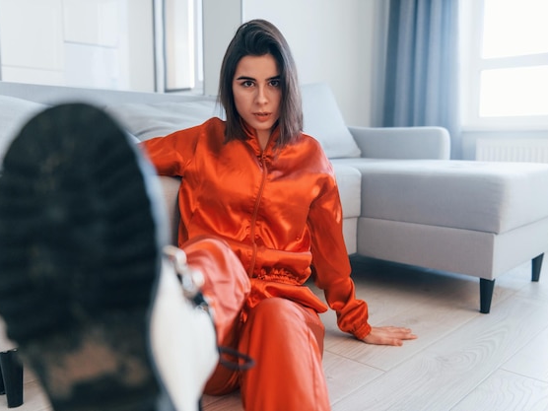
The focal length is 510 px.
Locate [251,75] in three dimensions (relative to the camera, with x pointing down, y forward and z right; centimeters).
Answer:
(-26, 103, -5)

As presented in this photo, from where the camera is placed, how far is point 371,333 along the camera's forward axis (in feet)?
4.33

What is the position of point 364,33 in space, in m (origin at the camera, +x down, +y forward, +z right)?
(-1.23, 3.61, 0.64)

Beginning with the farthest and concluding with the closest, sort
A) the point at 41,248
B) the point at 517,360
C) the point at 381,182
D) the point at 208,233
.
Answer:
the point at 381,182 > the point at 517,360 > the point at 208,233 > the point at 41,248

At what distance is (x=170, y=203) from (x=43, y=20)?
10.2ft

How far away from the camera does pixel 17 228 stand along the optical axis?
44 centimetres

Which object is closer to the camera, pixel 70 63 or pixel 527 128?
pixel 527 128

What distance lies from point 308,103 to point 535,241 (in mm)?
1191

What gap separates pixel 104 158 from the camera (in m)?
0.42

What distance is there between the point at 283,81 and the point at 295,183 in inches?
8.5

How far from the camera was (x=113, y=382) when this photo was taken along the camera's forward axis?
432mm

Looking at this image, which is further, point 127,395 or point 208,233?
point 208,233

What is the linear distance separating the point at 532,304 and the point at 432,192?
0.52 metres

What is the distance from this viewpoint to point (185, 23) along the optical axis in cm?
445

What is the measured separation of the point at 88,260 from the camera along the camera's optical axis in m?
0.42

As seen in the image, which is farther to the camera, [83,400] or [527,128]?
[527,128]

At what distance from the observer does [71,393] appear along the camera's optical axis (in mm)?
448

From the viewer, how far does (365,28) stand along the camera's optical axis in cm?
361

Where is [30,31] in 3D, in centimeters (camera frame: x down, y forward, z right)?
(-120, 347, -168)

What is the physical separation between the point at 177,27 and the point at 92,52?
0.89m

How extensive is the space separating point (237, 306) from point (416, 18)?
3.15 metres

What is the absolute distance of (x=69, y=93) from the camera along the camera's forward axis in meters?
1.85

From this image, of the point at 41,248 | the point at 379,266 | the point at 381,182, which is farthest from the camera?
the point at 379,266
